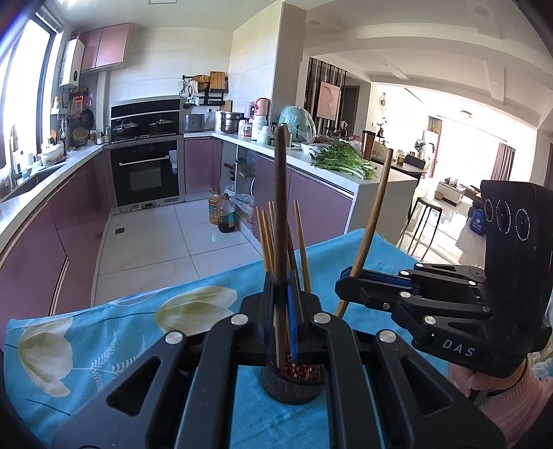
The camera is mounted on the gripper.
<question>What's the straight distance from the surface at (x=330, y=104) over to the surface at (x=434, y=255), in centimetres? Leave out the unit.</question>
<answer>305</answer>
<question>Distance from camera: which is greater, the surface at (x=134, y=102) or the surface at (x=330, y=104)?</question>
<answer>surface at (x=330, y=104)</answer>
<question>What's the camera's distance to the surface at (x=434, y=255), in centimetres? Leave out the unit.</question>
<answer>229</answer>
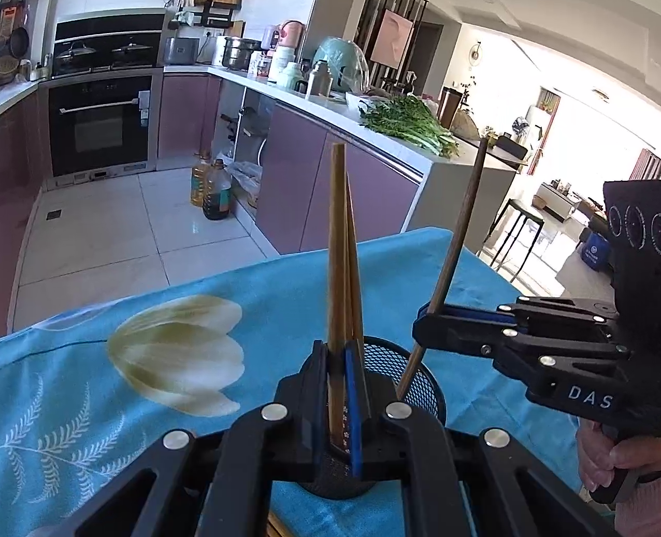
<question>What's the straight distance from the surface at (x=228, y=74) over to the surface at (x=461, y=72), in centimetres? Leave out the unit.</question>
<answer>396</answer>
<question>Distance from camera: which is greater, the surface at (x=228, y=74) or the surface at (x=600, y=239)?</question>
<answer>surface at (x=600, y=239)</answer>
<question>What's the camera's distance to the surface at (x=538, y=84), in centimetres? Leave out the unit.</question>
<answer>440</answer>
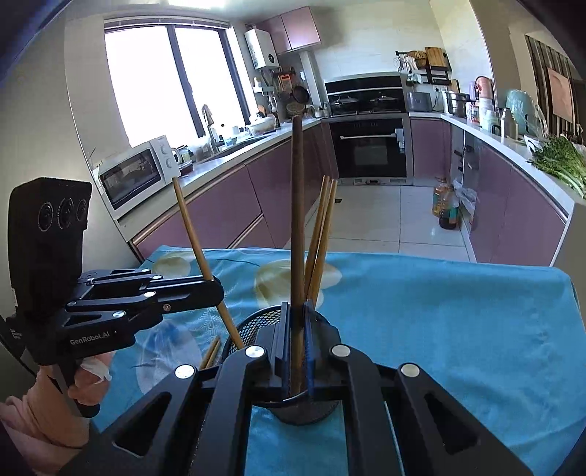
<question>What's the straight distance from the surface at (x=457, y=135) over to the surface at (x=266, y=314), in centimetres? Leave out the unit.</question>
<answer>191</answer>
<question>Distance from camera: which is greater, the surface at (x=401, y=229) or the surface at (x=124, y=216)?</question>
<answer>surface at (x=401, y=229)</answer>
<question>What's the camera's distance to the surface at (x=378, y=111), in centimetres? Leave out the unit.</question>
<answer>179</answer>
